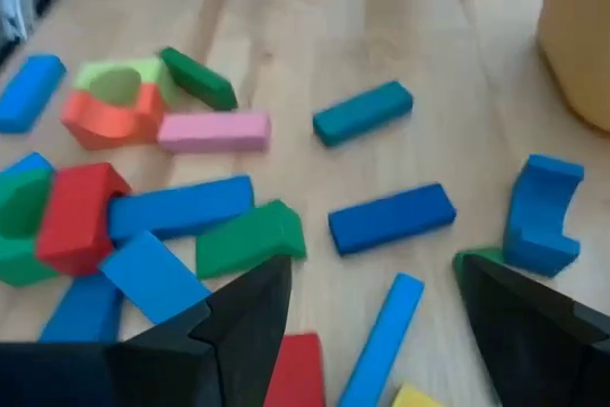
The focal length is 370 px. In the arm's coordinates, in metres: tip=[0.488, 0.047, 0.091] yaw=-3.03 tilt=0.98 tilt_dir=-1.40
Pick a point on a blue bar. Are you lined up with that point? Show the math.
Blue bar: pixel (366, 383)
Going straight down, the gripper lands at: (379, 334)
Gap right in the picture ≈ -0.006 m
Gap up in the picture ≈ -0.020 m
Picture right, in the arm's axes = (cos(yaw), sin(yaw)) = (cos(-3.03), sin(-3.03)) = (-0.994, -0.111)
Picture up, in the arm's axes = (-sin(yaw), cos(yaw)) = (0.111, -0.994)
Move = gap right × picture right + gap up × picture up = -0.006 × (-0.994, -0.111) + (-0.020) × (0.111, -0.994) = (0.004, 0.021) m
Goal = tip + move = (0.488, 0.047) + (0.004, 0.021) = (0.492, 0.068) m
Length of the move = √(0.004² + 0.021²) = 0.021 m
Lined up (within 0.02 m)? 0.021 ≥ 0.02, so no
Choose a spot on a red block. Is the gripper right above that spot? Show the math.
Red block: pixel (75, 244)
Going straight down, the gripper lands at: (379, 334)
Gap right in the picture ≈ -0.158 m
Gap up in the picture ≈ 0.044 m
Picture right, in the arm's axes = (cos(yaw), sin(yaw)) = (cos(-3.03), sin(-3.03)) = (-0.994, -0.111)
Picture up, in the arm's axes = (-sin(yaw), cos(yaw)) = (0.111, -0.994)
Move = gap right × picture right + gap up × picture up = -0.158 × (-0.994, -0.111) + 0.044 × (0.111, -0.994) = (0.162, -0.026) m
Goal = tip + move = (0.488, 0.047) + (0.162, -0.026) = (0.650, 0.021) m
Length of the move = √(0.162² + (-0.026)²) = 0.164 m
Lined up (within 0.02 m)? 0.164 ≥ 0.02, so no
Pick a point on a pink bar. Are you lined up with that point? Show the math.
Pink bar: pixel (212, 131)
Going straight down, the gripper lands at: (379, 334)
Gap right in the picture ≈ -0.108 m
Gap up in the picture ≈ 0.138 m
Picture right, in the arm's axes = (cos(yaw), sin(yaw)) = (cos(-3.03), sin(-3.03)) = (-0.994, -0.111)
Picture up, in the arm's axes = (-sin(yaw), cos(yaw)) = (0.111, -0.994)
Move = gap right × picture right + gap up × picture up = -0.108 × (-0.994, -0.111) + 0.138 × (0.111, -0.994) = (0.123, -0.125) m
Goal = tip + move = (0.488, 0.047) + (0.123, -0.125) = (0.611, -0.078) m
Length of the move = √(0.123² + (-0.125)²) = 0.175 m
Lined up (within 0.02 m)? 0.175 ≥ 0.02, so no
